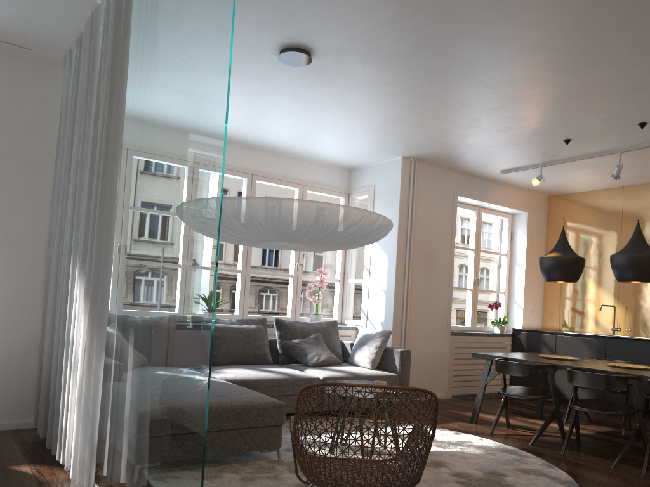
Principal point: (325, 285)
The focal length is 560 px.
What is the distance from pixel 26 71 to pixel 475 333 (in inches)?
218

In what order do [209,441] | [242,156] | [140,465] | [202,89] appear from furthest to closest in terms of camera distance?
1. [242,156]
2. [209,441]
3. [140,465]
4. [202,89]

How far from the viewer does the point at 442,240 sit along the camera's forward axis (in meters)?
6.77

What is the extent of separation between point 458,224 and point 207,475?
166 ft

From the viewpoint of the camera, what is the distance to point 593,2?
3051mm

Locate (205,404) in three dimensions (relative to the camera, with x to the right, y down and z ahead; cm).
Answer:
(-42, 42, 197)

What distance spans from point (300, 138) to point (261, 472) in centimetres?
365

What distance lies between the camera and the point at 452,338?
687cm

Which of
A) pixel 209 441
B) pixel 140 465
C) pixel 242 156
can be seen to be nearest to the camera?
pixel 140 465

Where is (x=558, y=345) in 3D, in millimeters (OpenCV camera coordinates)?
(2898, 749, 6975)

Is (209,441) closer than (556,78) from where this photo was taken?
Yes

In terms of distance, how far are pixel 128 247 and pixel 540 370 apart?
3457 mm

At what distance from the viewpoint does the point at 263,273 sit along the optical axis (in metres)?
6.44

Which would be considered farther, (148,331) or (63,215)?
(63,215)

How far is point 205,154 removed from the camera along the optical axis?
2.13m

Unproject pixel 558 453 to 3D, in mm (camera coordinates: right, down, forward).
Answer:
(1833, 1322, 4412)

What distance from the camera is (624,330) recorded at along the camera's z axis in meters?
7.02

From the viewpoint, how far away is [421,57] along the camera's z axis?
3837 mm

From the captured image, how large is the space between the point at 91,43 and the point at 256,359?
303cm

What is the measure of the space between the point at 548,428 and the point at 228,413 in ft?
11.1

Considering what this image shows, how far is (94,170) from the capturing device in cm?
326

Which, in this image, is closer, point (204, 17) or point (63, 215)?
point (204, 17)

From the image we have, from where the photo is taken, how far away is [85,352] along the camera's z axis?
2782 millimetres
